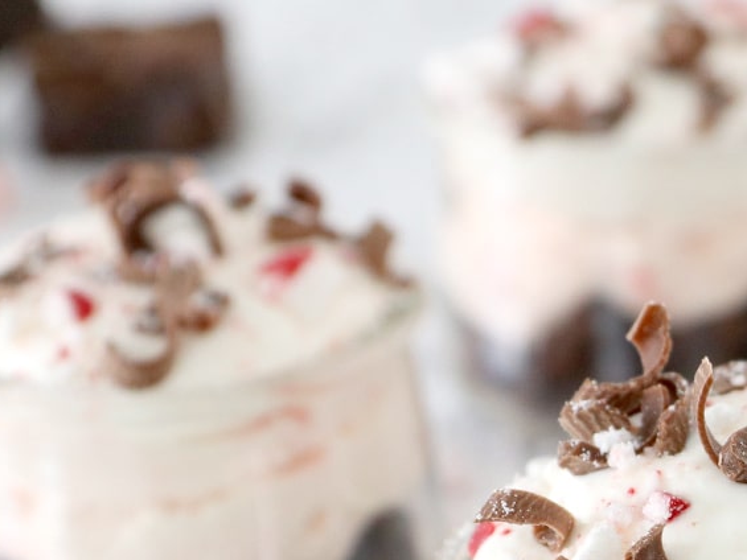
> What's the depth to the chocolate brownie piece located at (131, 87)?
Around 683 mm.
